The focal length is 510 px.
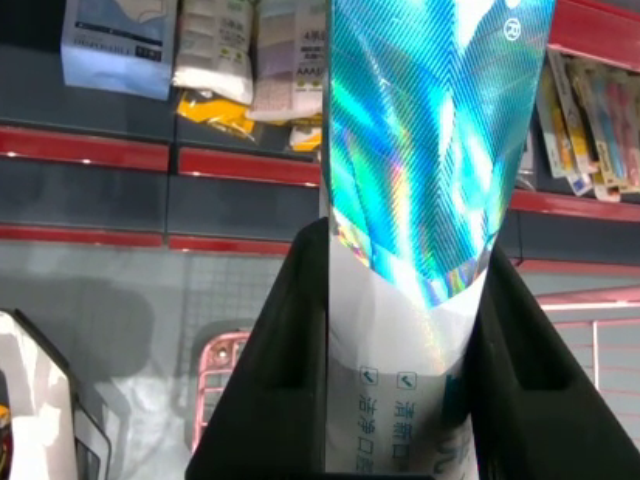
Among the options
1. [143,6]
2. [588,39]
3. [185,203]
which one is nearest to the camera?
[588,39]

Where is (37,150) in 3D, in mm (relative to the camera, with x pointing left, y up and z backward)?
(348, 109, -643)

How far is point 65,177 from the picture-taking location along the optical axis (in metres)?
0.992

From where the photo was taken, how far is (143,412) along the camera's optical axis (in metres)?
1.075

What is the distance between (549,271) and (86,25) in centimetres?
118.7

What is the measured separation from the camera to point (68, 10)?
60.5 centimetres

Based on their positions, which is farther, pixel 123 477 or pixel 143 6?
pixel 123 477

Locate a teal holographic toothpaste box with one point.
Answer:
(436,146)

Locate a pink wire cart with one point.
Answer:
(629, 380)

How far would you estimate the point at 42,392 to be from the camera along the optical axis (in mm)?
816

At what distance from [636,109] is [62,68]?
91.8cm

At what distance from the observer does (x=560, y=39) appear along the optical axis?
0.366 metres

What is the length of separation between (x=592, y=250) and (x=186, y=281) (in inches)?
40.51

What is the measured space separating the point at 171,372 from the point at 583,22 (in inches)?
39.35

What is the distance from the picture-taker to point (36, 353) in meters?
0.833

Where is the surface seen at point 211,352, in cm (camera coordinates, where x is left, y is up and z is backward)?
(21.8, -22.7, -101.6)

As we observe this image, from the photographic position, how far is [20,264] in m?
1.039

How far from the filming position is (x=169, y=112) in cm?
66.6

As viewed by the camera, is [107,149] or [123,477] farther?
[123,477]
